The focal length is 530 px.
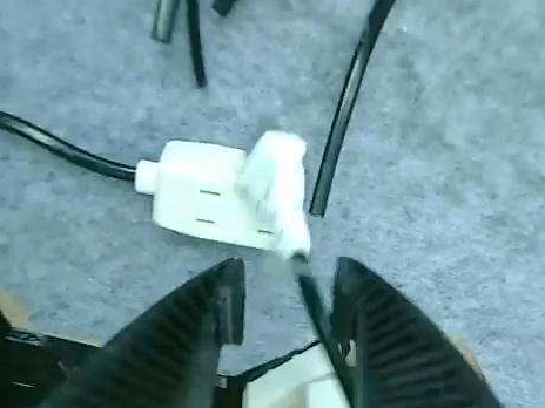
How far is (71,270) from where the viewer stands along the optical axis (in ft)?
0.71

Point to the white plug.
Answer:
(275, 181)

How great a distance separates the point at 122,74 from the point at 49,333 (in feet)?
0.42

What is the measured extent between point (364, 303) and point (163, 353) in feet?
0.14

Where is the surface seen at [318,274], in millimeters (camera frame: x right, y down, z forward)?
(19, 29, 218)

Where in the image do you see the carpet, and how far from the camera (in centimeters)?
[511,135], 18.1 centimeters

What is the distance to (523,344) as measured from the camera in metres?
0.24

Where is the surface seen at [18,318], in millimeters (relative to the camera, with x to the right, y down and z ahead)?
(-108, 49, 233)

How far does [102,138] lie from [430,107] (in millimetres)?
112

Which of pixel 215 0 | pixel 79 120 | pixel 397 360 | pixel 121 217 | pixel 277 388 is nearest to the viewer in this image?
pixel 397 360

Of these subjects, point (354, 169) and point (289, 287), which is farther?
point (289, 287)

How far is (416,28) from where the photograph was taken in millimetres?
159

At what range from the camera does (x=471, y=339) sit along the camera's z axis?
23.9cm

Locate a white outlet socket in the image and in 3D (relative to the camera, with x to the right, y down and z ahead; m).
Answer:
[199,199], at (-0.025, -0.001, 0.178)

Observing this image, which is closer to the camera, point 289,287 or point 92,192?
point 92,192

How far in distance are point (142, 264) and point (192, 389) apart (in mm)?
131

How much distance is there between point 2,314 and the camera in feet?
0.76

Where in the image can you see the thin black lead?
(315, 311)

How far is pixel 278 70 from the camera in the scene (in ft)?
0.55

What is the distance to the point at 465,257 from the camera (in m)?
0.21

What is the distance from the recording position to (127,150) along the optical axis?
0.612 ft
